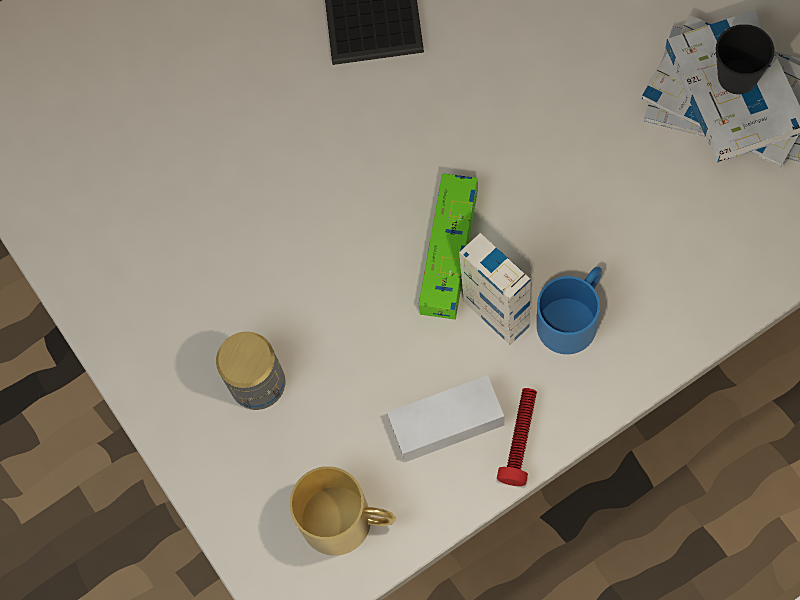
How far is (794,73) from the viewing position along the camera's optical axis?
2.197 metres

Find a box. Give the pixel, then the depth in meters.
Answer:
(448, 246), 2.128 meters

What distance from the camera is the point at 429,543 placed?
203.7 cm

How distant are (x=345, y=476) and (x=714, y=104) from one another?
2.319 feet

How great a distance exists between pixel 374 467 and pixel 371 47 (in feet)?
1.967

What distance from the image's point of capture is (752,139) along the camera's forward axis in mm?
2143

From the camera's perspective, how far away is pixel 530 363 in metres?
2.108

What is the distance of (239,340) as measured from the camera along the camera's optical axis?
6.659 ft

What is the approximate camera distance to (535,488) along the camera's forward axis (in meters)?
2.056

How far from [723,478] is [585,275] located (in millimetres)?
754

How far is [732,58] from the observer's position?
7.137 ft

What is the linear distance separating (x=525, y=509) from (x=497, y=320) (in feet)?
2.496

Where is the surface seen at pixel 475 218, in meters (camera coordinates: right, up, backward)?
(0.102, 0.110, -2.182)

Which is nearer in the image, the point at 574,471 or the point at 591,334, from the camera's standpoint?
the point at 591,334

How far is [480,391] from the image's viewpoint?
2.053 metres

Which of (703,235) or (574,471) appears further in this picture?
(574,471)

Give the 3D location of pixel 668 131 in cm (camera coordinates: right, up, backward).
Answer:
(36.7, 23.0, -220.6)

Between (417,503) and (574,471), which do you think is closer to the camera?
(417,503)

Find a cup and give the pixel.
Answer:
[742,57]
